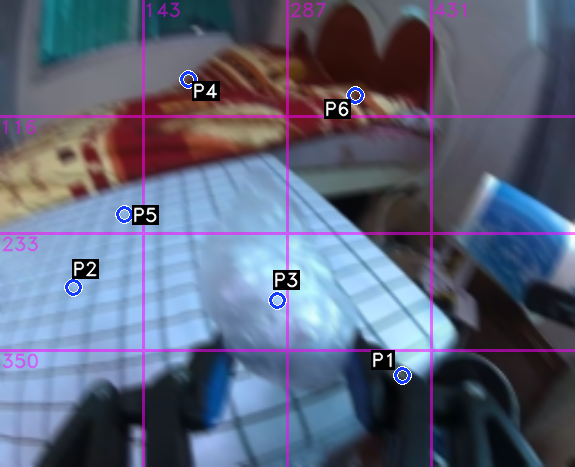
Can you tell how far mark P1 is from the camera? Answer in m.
0.069m.
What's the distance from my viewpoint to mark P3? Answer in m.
0.082m.
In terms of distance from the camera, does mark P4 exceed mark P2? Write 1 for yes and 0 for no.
1
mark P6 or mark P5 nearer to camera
Mark P5.
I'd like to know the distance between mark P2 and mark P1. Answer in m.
0.361m.
